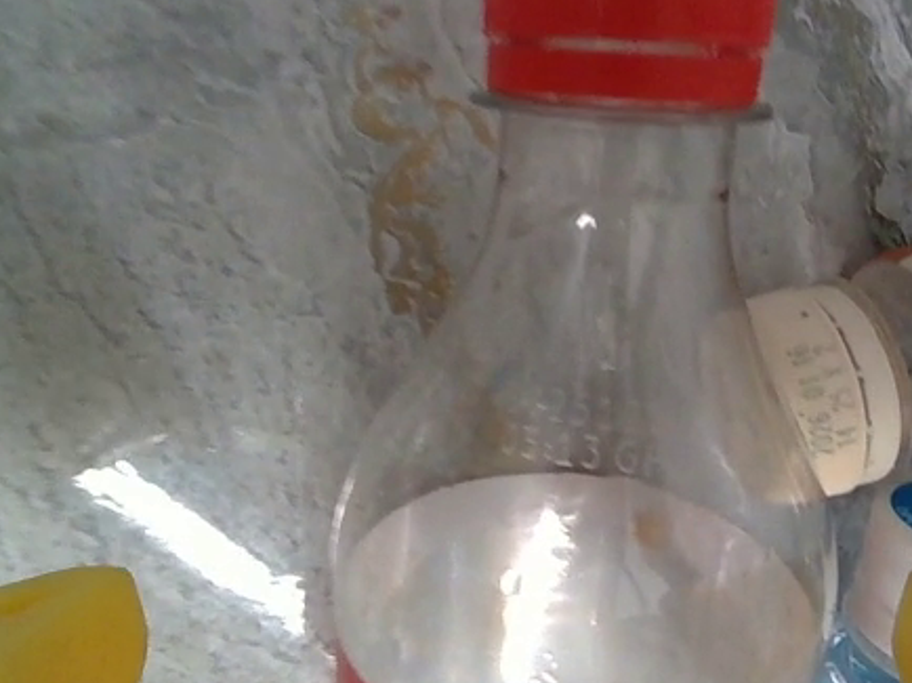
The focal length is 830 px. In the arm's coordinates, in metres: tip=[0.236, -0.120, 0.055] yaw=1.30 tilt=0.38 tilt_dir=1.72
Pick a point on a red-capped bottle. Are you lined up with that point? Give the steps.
Red-capped bottle: at (583, 553)
Spot straight below the gripper: (517, 614)
Error right in the image ≈ 0.006 m
Error up in the image ≈ 0.010 m
Image right, in the arm's axes = (cos(yaw), sin(yaw)) = (cos(1.30), sin(1.30)) = (0.267, 0.964)
Image up, in the arm's axes = (-sin(yaw), cos(yaw)) = (-0.964, 0.267)
Move = error right × image right + error up × image up = 0.006 × (0.267, 0.964) + 0.010 × (-0.964, 0.267) = (-0.008, 0.008) m
New position = tip + move = (0.236, -0.120) + (-0.008, 0.008) = (0.228, -0.112) m
Distance to move = √((-0.008)² + 0.008²) = 0.011 m
Lined up (within 0.02 m)? 0.011 < 0.02, so yes
